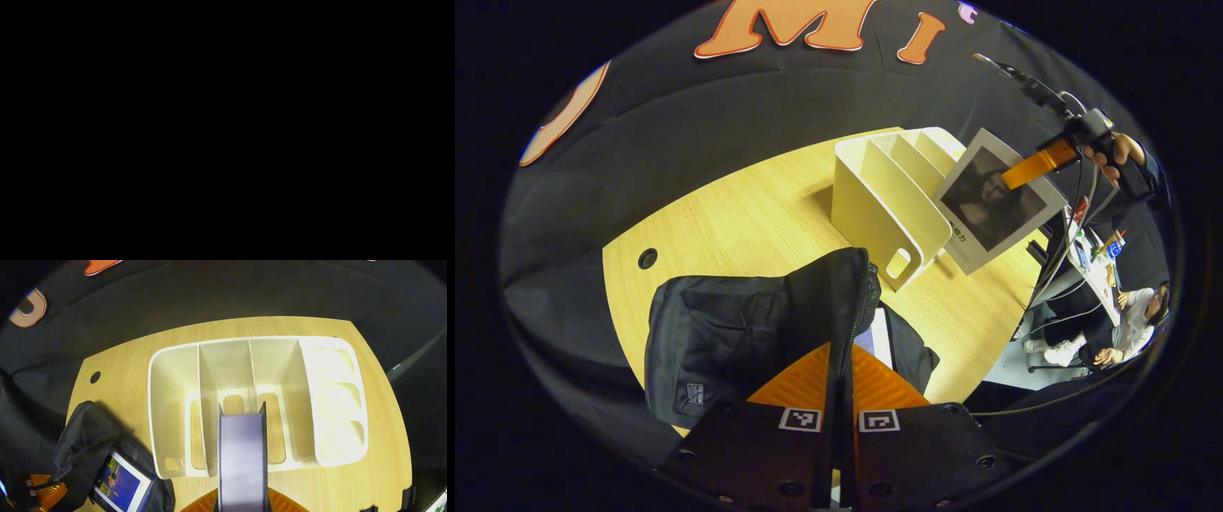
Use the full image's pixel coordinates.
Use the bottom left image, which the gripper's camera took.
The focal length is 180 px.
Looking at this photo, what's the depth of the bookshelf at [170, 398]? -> 13.7 in.
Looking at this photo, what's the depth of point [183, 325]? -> 22.3 in.
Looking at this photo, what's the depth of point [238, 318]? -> 22.5 in.
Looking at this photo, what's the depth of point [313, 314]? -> 19.6 in.
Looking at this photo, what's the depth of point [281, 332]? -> 20.3 in.
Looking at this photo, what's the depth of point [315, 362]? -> 9.9 in.
